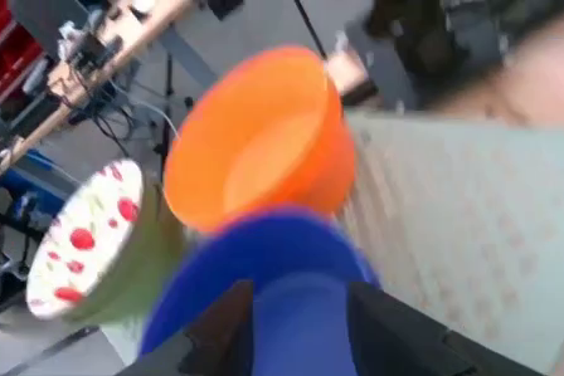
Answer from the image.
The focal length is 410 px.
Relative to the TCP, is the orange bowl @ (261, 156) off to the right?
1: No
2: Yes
1
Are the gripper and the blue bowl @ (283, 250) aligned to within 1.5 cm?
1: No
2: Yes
1
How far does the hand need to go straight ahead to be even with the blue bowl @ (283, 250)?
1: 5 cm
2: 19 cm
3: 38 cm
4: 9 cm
4
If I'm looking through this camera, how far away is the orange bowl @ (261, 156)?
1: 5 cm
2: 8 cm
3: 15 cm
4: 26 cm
4
